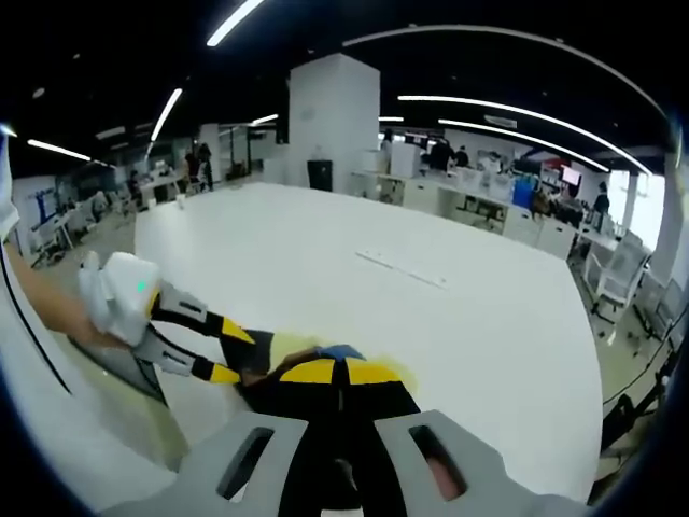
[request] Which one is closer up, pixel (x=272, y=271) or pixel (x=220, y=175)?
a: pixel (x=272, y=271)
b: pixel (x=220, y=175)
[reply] a
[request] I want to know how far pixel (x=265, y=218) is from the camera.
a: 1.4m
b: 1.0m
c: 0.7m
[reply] b
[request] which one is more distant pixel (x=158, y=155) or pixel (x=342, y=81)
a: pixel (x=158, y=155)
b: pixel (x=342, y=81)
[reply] a
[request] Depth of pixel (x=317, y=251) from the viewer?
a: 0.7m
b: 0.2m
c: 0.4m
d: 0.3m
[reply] a
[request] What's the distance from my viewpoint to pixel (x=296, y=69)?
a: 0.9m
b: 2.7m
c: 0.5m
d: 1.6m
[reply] b
